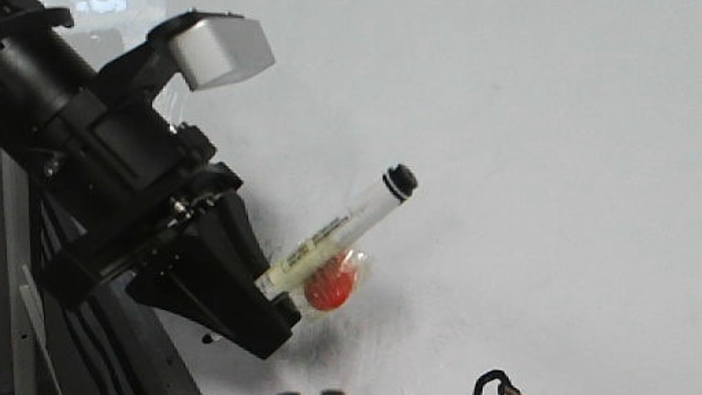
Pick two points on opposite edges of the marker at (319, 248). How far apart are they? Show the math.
True size ~ 8.8 cm
Opposite edges: (264, 294), (411, 173)
Size in the image = sqrt((411 - 264)**2 + (294 - 173)**2) = 190 px
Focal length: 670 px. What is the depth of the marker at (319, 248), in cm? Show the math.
Distance = focal length * true size / size in the image = 670 * 8.8 / 190 = 31.0 cm
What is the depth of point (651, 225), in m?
0.298
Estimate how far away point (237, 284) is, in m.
0.301
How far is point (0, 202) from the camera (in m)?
1.032
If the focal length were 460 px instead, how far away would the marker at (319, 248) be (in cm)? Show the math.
Distance = focal length * true size / size in the image = 460 * 8.8 / 190 = 21.3 cm
